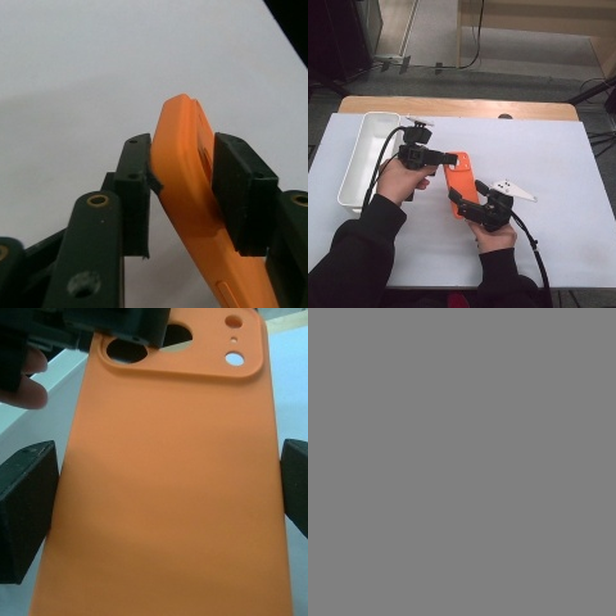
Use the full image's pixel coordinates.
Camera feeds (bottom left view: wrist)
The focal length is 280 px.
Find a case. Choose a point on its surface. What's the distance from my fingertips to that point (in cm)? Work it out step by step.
Where the fingertips would meet: pixel (170, 478), depth ≈ 11.2 cm
Case: pixel (166, 501), depth ≈ 8.6 cm
Ahead = object depth - fingertip depth = 8.6 - 11.2 = -2.6 cm
Right of the fingertips ≈ -0.3 cm
Down from the fingertips ≈ 0.6 cm
Straight-line distance = √(ahead² + right² + down²) = √((-2.6)² + (-0.3)² + 0.6²) = 2.7 cm
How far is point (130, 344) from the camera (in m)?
0.12
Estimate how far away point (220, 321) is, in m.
0.11
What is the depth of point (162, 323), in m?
0.11
